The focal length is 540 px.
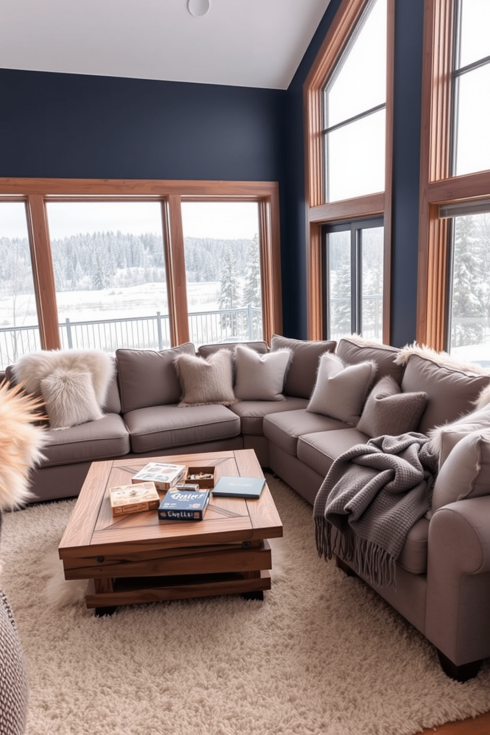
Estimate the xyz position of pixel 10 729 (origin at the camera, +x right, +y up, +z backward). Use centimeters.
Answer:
(-29, -45, -68)

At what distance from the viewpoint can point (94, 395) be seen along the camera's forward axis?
12.6 feet

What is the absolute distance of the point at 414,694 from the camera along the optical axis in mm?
1883

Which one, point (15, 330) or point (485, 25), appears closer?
point (485, 25)

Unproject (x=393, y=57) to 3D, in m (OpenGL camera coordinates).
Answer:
(1.03, 2.15, -3.76)

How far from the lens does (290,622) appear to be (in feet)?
7.52

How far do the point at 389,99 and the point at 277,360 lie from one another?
2.02 metres

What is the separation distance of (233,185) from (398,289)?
6.94ft

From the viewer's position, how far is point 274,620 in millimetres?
2309

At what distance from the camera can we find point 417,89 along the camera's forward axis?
359cm

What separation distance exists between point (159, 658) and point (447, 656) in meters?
1.07

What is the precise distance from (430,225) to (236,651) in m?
2.83

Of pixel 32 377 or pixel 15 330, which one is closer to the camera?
pixel 32 377

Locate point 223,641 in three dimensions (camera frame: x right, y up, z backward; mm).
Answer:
(-89, -1106, -2195)

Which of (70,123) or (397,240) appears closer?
(397,240)

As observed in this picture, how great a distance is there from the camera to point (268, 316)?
569cm

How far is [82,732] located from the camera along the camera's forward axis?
1788 millimetres

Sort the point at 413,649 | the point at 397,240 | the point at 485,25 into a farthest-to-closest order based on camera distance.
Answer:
1. the point at 397,240
2. the point at 485,25
3. the point at 413,649

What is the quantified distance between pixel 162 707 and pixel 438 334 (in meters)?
2.87

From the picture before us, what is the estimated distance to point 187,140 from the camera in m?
5.05

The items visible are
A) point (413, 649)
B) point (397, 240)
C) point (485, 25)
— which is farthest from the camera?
point (397, 240)

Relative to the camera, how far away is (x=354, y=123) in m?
4.54

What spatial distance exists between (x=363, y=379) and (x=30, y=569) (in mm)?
2163
